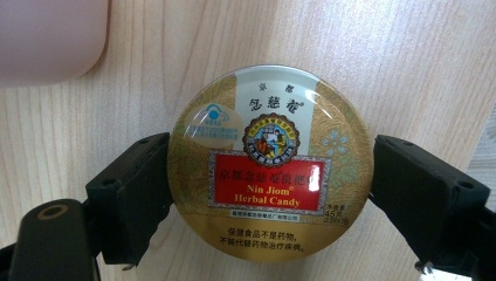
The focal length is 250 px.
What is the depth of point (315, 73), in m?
0.10
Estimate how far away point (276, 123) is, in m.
0.07
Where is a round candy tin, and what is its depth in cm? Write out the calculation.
Pixel: (269, 157)
Endpoints: (199, 94), (340, 234)
Size in the image = √((340 − 199)² + (234 − 94)²) = 199 px
Real size ≈ 6.2 cm
Depth = focal length × real size ÷ size in the image = 250 × 6.2 ÷ 199 = 7.8 cm
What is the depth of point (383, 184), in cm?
8.4
